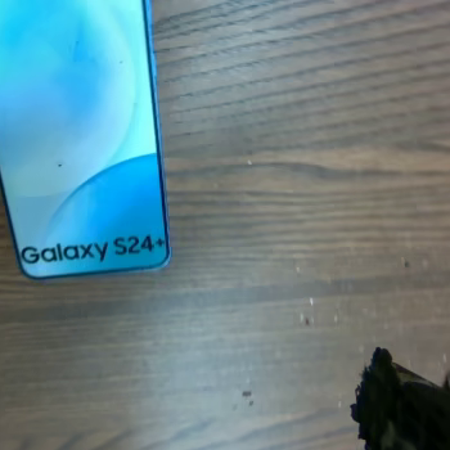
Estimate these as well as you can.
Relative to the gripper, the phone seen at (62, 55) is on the left.
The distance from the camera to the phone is 6.8 inches.
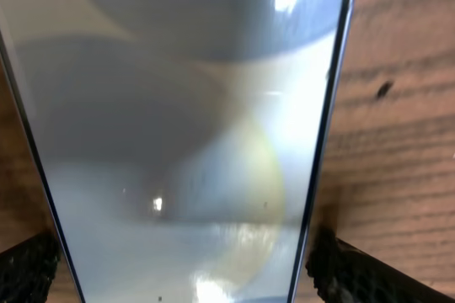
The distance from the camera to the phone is 2.5 inches.
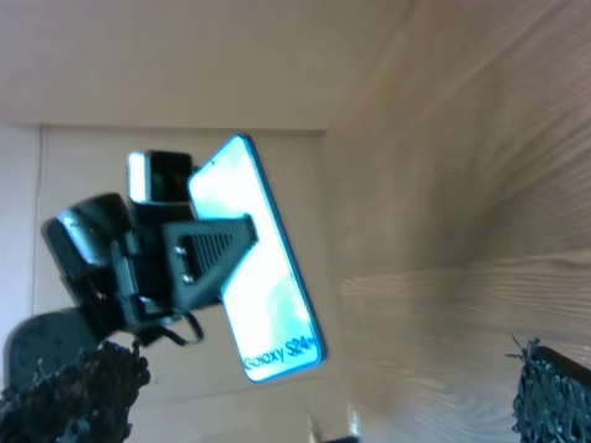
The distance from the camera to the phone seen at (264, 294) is 10.0 inches.
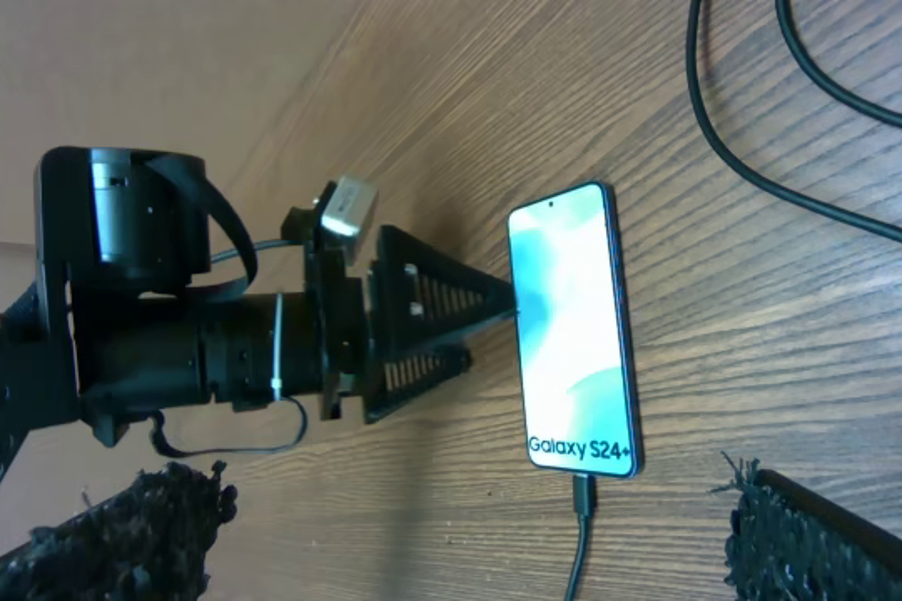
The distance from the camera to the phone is 11.9 inches.
